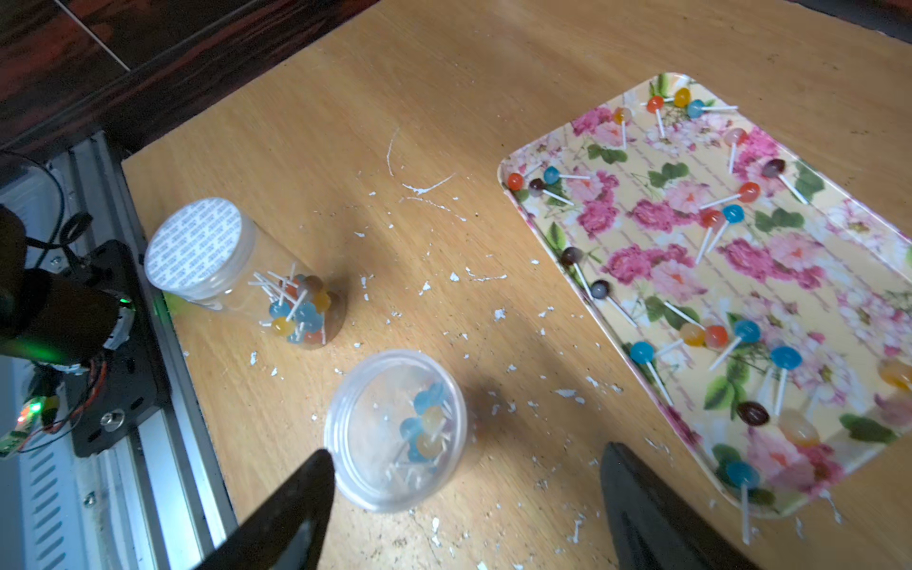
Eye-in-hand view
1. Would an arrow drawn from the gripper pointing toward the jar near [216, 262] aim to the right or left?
left
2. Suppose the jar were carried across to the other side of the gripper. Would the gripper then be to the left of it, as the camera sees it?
yes
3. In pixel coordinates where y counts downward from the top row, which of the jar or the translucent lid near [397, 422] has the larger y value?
the translucent lid
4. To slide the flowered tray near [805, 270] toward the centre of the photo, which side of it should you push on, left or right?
right
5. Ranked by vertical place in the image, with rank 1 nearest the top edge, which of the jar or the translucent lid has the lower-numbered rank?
the jar
